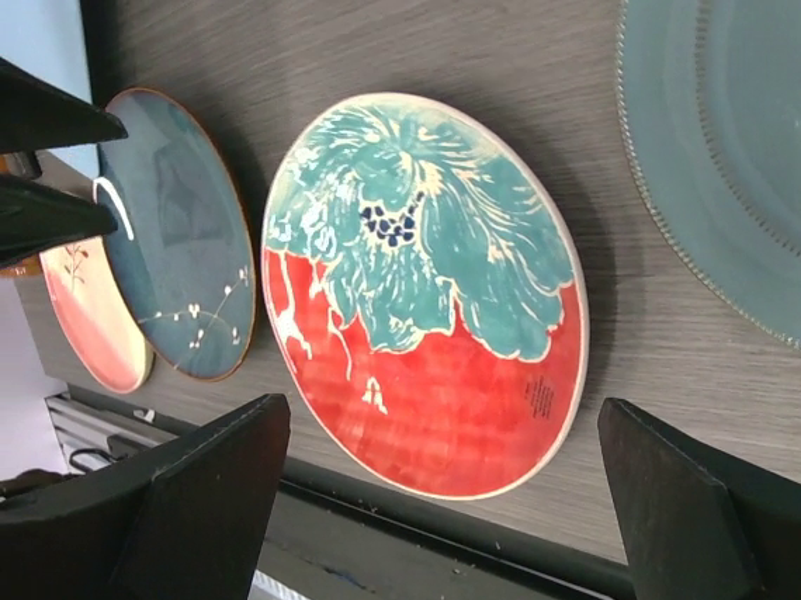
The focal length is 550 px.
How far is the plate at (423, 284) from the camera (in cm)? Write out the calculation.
Physical span ~ 20.8 cm
Opposite edges: (332, 107), (520, 483)
Apparent span = sqrt((520 - 332)**2 + (483 - 107)**2) = 420 px
Depth = focal length * physical span / apparent span = 550 * 20.8 / 420 = 27.2 cm
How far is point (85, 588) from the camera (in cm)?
6.7
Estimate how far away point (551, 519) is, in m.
0.304
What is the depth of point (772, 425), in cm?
22.2
